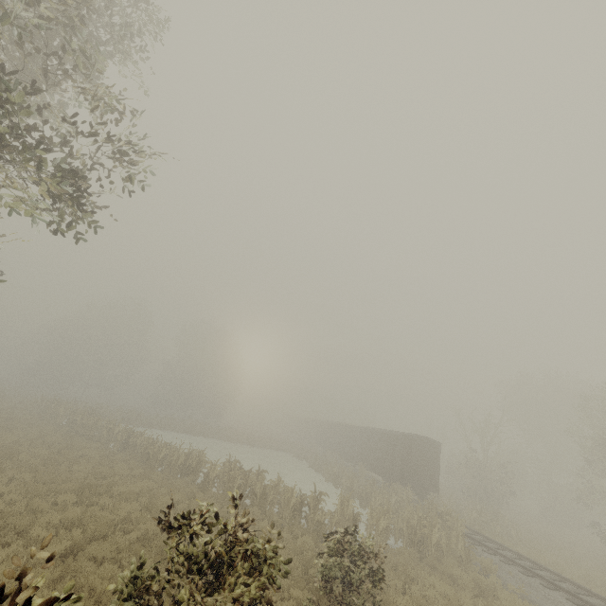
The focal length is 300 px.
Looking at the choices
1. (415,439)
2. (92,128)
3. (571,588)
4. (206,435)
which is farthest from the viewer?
(206,435)

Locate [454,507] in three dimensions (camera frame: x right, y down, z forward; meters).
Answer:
(12.12, 16.34, 24.16)

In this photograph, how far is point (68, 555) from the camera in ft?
26.6

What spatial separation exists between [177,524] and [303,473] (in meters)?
31.2

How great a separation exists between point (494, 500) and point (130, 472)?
90.1ft

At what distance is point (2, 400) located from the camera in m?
29.8

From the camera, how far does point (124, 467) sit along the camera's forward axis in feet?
53.6

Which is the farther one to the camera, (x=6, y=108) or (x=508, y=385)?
(x=508, y=385)

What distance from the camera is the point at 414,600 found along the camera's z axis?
897 centimetres

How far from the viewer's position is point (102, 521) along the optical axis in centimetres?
938

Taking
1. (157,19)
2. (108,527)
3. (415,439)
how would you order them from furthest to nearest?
1. (415,439)
2. (157,19)
3. (108,527)

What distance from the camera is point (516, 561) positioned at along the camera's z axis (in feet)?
46.1

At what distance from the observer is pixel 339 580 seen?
305 inches

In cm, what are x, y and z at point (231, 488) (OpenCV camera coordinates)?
(-374, 969, 1587)

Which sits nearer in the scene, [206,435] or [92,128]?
[92,128]

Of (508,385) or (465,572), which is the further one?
(508,385)

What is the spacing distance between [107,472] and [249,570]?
13.3 meters
